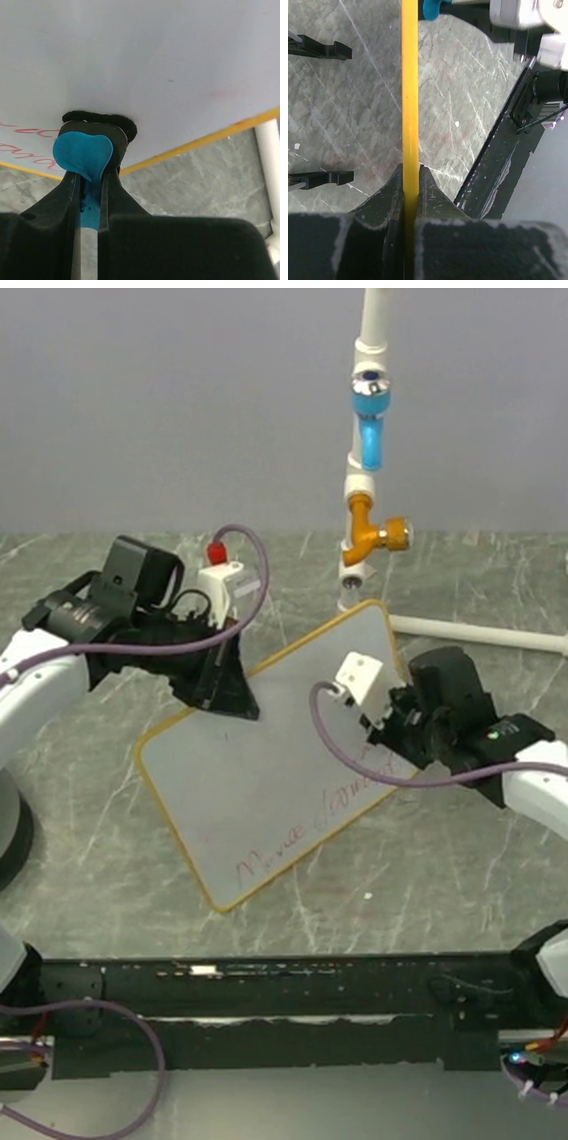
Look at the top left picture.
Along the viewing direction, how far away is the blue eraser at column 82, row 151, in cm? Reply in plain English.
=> Roughly 11.4 centimetres.
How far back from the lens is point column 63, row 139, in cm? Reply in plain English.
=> Point column 63, row 139 sits about 11.3 centimetres away.
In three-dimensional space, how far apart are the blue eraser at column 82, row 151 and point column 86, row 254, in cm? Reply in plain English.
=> Looks like 19.6 centimetres.
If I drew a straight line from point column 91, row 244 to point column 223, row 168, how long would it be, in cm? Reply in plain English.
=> The distance is about 19.4 centimetres.
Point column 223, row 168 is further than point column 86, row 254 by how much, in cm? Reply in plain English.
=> I'd say 8.1 centimetres.
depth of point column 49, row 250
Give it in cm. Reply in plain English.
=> Estimated at 5.3 centimetres.
